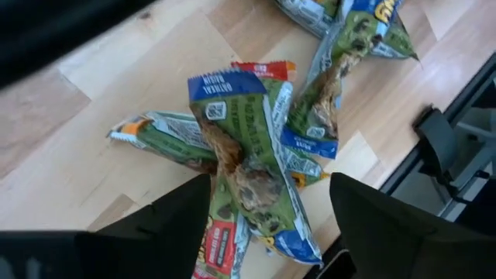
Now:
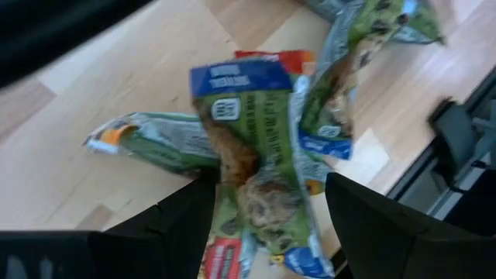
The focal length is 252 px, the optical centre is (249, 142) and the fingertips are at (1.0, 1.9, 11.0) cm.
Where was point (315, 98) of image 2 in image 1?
[303, 103]
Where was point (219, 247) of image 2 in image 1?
[216, 229]
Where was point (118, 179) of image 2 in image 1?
[138, 172]
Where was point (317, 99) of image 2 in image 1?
[305, 103]
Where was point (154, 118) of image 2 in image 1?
[165, 117]
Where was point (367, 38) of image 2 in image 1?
[348, 53]
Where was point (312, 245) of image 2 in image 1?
[299, 228]
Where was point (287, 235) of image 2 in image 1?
[274, 218]
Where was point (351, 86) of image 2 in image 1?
[336, 93]
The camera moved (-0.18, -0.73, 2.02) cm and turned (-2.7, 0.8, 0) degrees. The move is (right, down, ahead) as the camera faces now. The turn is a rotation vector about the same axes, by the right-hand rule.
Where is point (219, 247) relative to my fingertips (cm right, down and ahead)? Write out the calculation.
In image 1: (216, 229)
Lens distortion: small
Without the rotation = (216, 229) rotated by (2.7, -0.8, 0) degrees = (213, 216)
Shift in y = 216 - 247 = -31 px
Pixels from centre = 216 - 142 = 74 px
Depth = (focal length * move down - pixels from centre * move ahead) / shift = (252 * (-0.73) - 74 * 2.02) / (-31) = (-183.96 - 149.48) / (-31) = -333.44 / (-31) = 10.8 cm
Right of the camera = (x - centre x) * depth / focal length = (219 - 249) * 10.8 / 252 = -1.3 cm
Down from the camera = (y - centre y) * depth / focal length = (247 - 142) * 10.8 / 252 = 4.5 cm
Offset = (right, down, depth) - fingertips = (-1.3, 4.5, 10.8) - (1.0, 1.9, 11.0) = (-2.3, 2.6, -0.2) cm
Between the fingers? no
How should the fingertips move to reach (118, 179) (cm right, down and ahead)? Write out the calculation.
In image 1: (138, 172)
Lens distortion: small
Without the rotation = (138, 172) rotated by (2.7, -0.8, 0) degrees = (134, 160)
Shift in y = 160 - 179 = -19 px
Pixels from centre = 160 - 142 = 18 px
Depth = (focal length * move down - pixels from centre * move ahead) / shift = (252 * (-0.73) - 18 * 2.02) / (-19) = (-183.96 - 36.36) / (-19) = -220.32 / (-19) = 11.6 cm
Right of the camera = (x - centre x) * depth / focal length = (118 - 249) * 11.6 / 252 = -6.0 cm
Down from the camera = (y - centre y) * depth / focal length = (179 - 142) * 11.6 / 252 = 1.7 cm
Offset = (right, down, depth) - fingertips = (-6.0, 1.7, 11.6) - (1.0, 1.9, 11.0) = (-7.0, -0.2, 0.6) cm
Between the fingers? no
